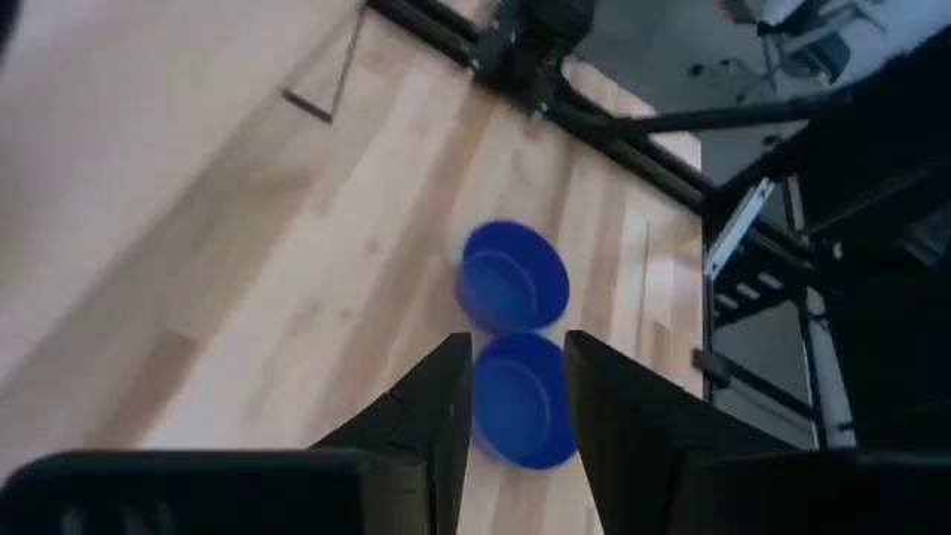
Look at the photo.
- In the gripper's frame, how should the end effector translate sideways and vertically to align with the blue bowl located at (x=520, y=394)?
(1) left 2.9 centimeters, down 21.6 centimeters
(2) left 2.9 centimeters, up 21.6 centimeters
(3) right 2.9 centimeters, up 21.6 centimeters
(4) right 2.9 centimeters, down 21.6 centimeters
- (4) right 2.9 centimeters, down 21.6 centimeters
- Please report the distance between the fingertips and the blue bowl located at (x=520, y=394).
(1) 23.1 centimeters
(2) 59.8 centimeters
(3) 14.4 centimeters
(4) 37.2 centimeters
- (4) 37.2 centimeters
